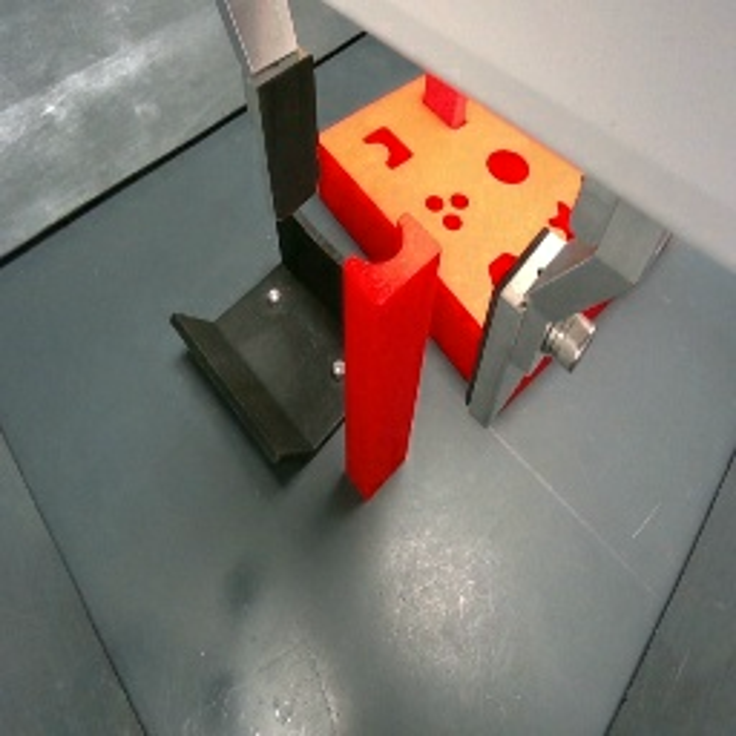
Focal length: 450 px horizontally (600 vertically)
Q: How far does the camera sit from the dark grey floor at pixel (518,605)? Round it. Write numbers in words.
A: Twenty-seven centimetres
Q: Camera-to-spot at pixel (697,642) range? Round it. Write numbers in words.
A: Twenty-four centimetres
Q: As seen in the photo, which lies farther from the camera: the spot at pixel (217,352) or the spot at pixel (179,24)?
A: The spot at pixel (179,24)
